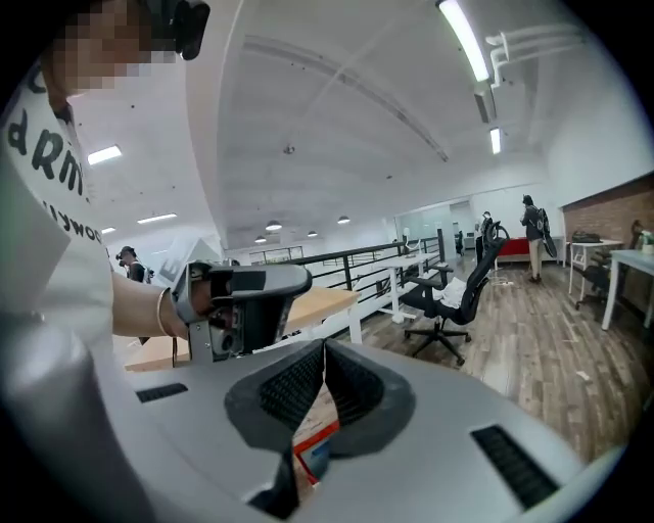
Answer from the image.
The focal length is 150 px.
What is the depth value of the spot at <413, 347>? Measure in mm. About 1273mm.
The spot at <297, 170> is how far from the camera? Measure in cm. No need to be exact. About 374cm.
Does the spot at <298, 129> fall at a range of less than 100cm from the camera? No.
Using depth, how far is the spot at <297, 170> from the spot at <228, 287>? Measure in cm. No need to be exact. About 443cm.
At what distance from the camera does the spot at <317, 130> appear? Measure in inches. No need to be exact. About 97in.
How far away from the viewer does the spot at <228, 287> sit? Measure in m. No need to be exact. About 0.15m.
